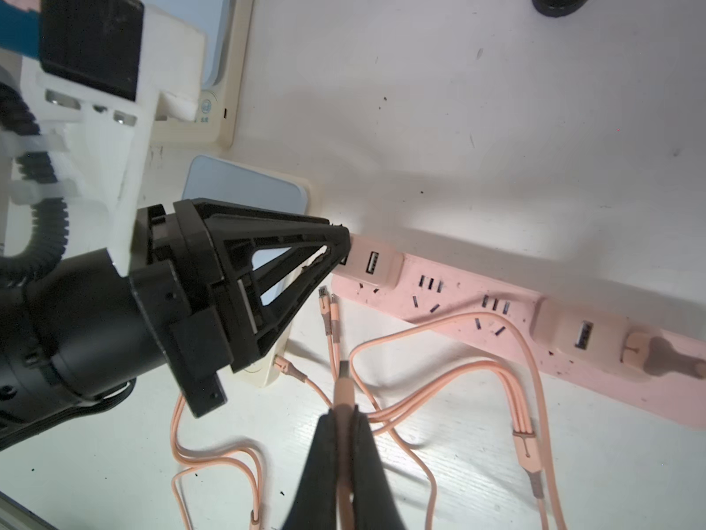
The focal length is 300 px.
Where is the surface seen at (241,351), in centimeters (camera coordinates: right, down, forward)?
(-5.0, 3.6, 13.2)

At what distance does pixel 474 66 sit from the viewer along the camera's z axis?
0.23 m

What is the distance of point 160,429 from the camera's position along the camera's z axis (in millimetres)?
314

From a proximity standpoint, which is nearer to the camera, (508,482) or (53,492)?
(508,482)

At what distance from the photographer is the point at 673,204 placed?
0.640 ft

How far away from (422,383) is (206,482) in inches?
9.51

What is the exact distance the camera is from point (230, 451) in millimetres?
284

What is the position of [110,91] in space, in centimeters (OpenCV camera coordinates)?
(-8.1, -5.4, 9.5)

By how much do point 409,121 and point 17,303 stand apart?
9.93 inches

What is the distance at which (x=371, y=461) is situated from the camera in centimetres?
7.4

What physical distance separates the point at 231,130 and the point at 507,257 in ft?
0.89

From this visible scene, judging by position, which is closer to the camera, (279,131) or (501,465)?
(501,465)

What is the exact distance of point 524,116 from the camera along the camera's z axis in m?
0.22

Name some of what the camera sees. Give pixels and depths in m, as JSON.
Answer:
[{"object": "pink plug", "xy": [344, 385], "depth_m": 0.106}]

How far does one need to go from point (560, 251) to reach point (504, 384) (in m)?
0.10

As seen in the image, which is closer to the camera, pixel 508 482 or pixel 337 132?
pixel 508 482

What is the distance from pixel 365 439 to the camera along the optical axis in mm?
81

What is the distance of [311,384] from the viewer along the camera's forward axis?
0.25m
